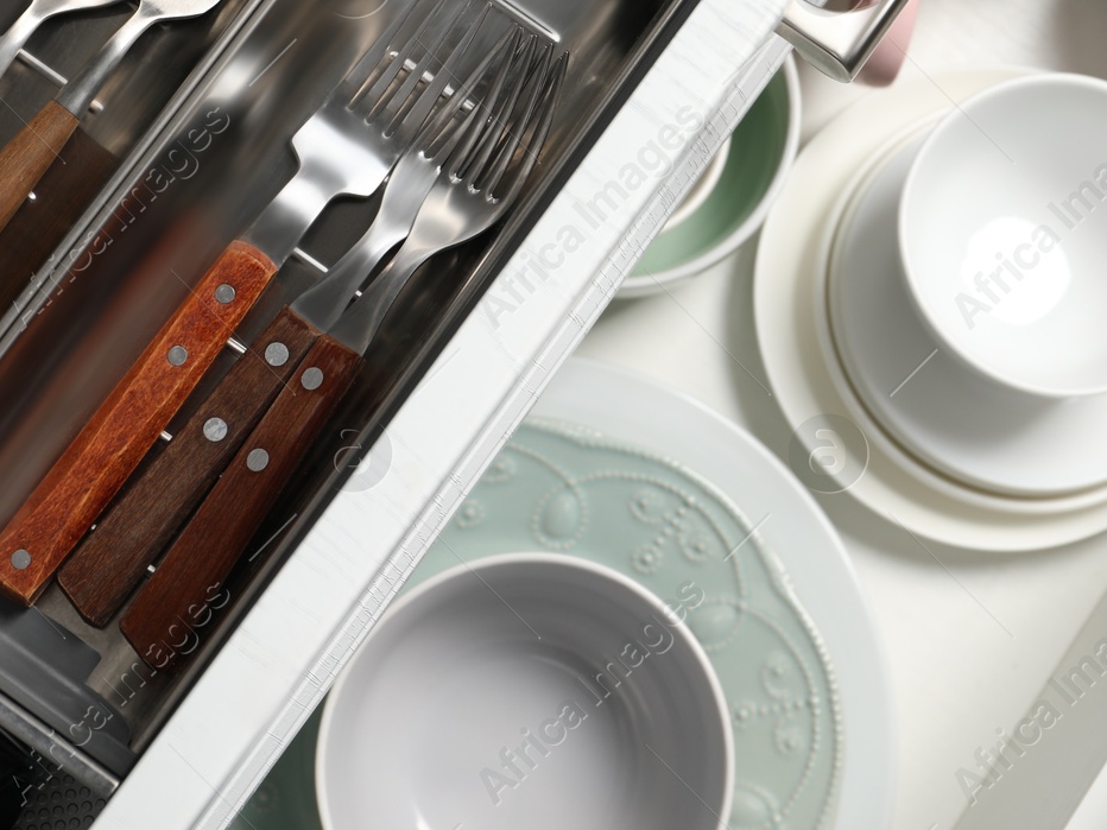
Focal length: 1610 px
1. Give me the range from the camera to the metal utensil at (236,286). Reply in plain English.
The camera is separated from the metal utensil at (236,286) by 17.0 inches.
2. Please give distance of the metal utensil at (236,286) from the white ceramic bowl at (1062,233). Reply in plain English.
In the real scene, the metal utensil at (236,286) and the white ceramic bowl at (1062,233) are separated by 11.5 inches, point to point.
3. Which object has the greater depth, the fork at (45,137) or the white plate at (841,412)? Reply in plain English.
Between the fork at (45,137) and the white plate at (841,412), the greater distance from the camera belongs to the white plate.
